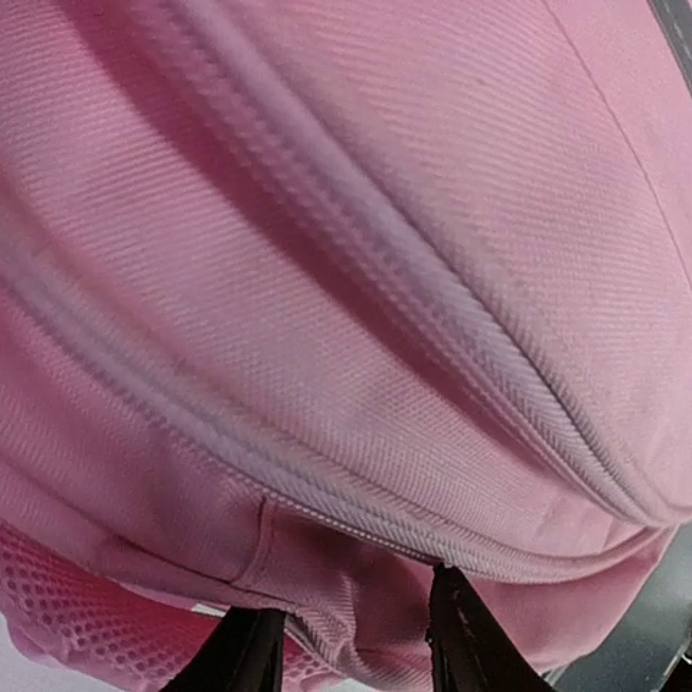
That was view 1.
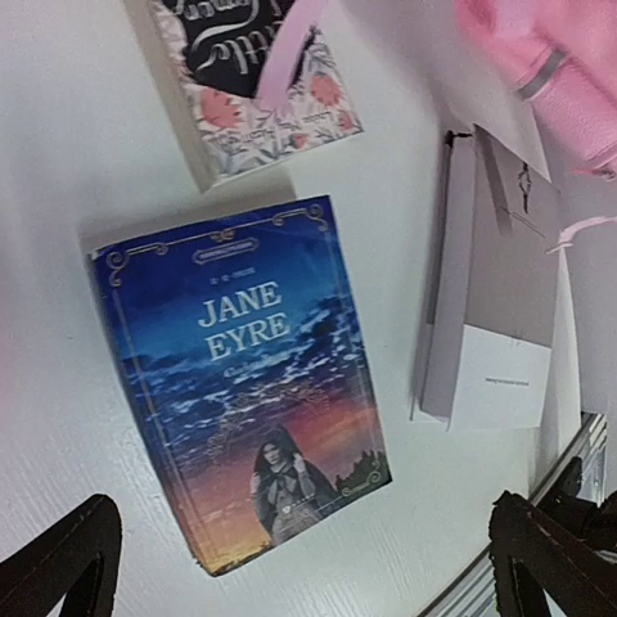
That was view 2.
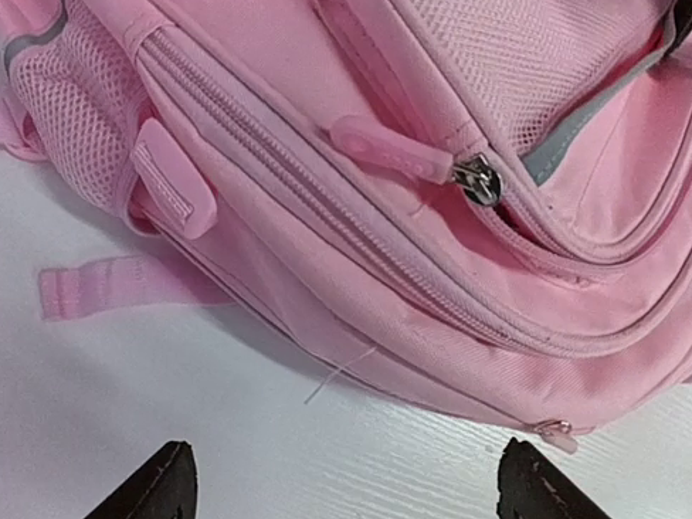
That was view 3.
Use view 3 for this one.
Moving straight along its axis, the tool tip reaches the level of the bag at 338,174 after 5.4 centimetres.
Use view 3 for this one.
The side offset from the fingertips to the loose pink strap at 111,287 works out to 12.1 centimetres to the left.
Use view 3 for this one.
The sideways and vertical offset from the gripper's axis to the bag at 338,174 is 0.5 centimetres to the left and 4.5 centimetres up.
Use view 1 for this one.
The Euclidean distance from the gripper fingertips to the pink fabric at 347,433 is 3.6 centimetres.
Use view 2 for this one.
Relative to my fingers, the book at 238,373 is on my left.
